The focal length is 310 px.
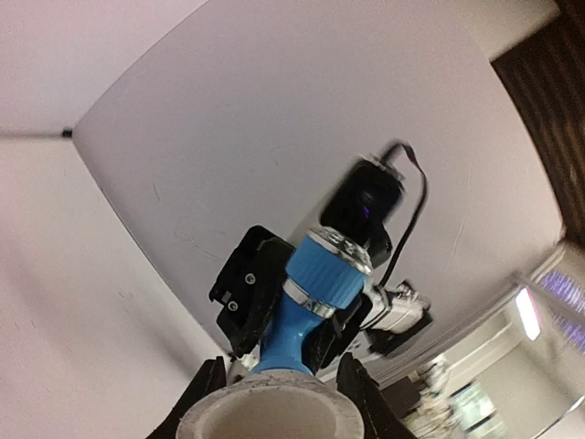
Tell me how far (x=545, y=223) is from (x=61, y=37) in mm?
1201

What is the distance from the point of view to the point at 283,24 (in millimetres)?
621

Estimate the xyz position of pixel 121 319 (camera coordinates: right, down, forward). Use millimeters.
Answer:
(-307, 198, 505)

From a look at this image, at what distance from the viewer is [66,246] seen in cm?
47.1

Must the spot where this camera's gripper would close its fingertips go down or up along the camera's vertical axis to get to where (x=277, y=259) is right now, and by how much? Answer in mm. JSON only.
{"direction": "up", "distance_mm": 26}

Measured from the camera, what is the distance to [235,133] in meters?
0.67

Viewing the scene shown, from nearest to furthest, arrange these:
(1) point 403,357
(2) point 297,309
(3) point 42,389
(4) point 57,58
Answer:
(2) point 297,309, (3) point 42,389, (4) point 57,58, (1) point 403,357

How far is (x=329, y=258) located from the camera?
136mm

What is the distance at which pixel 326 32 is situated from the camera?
61.7cm

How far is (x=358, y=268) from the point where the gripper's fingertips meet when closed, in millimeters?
61

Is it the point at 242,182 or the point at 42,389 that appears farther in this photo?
the point at 242,182

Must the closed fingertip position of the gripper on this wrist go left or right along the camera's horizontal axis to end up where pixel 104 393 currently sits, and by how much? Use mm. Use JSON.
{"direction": "left", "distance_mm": 280}

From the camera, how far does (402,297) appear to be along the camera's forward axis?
46.5 centimetres

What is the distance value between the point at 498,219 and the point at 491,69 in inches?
14.77

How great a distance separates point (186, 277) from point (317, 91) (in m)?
0.54

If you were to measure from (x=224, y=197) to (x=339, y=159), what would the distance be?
27.0 cm

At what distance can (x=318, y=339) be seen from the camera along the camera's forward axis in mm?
140

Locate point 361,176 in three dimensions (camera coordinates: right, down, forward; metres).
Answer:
(0.044, -0.022, 0.176)

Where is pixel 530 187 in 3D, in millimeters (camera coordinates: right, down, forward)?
(637, -67, 632)

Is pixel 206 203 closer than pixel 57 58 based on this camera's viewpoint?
No

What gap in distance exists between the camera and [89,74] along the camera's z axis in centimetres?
56.9

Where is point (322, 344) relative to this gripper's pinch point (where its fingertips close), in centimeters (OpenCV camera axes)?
(1.8, 1.2, 4.8)

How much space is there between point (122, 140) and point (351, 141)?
21.76 inches

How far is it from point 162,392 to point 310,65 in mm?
734

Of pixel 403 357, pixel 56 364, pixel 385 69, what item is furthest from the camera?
pixel 403 357

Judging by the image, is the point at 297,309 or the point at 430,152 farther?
the point at 430,152

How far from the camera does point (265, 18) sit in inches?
24.47
